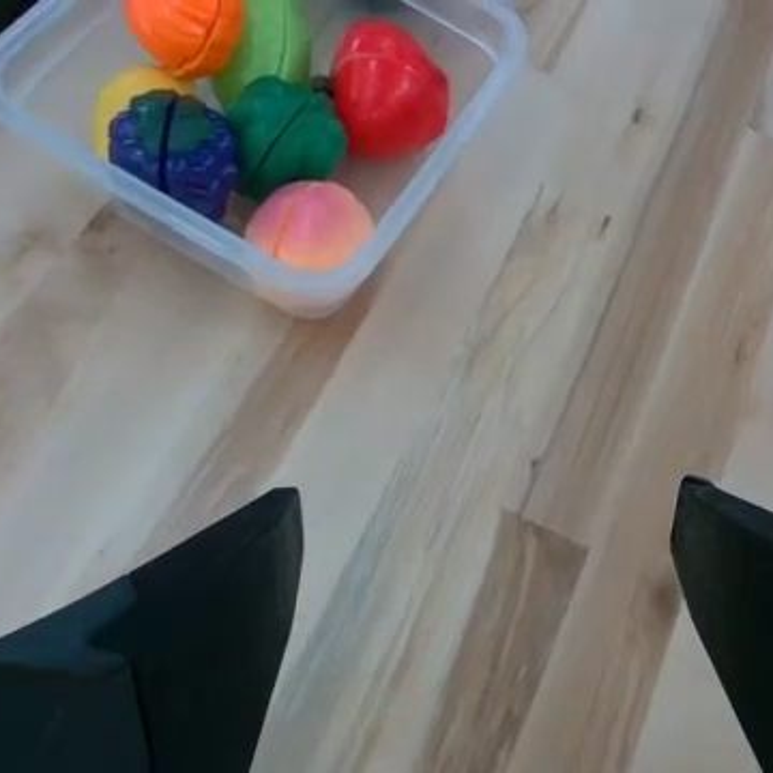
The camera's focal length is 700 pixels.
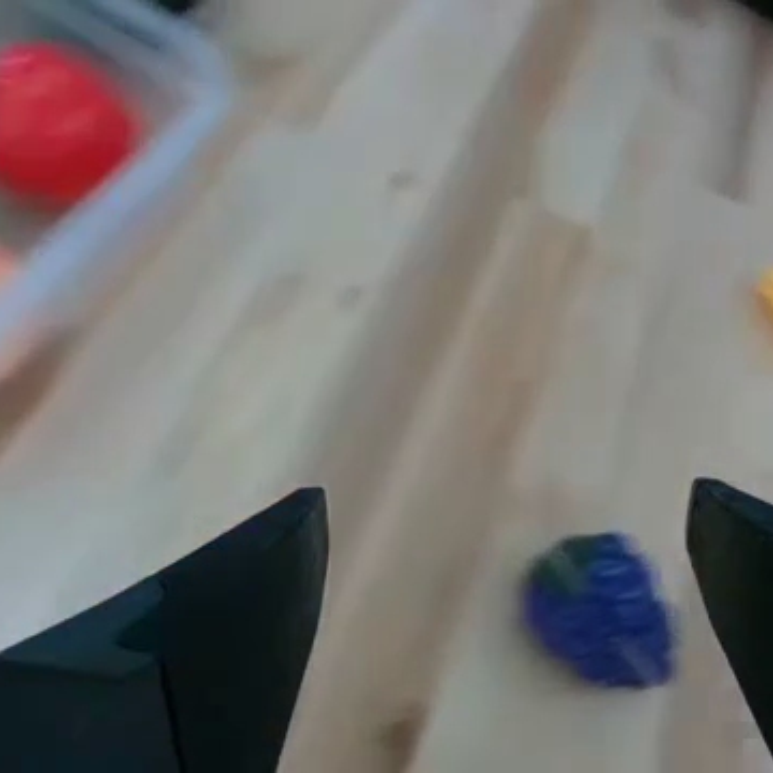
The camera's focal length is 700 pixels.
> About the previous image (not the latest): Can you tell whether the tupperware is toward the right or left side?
Left
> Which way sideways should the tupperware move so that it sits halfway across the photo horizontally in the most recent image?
Right
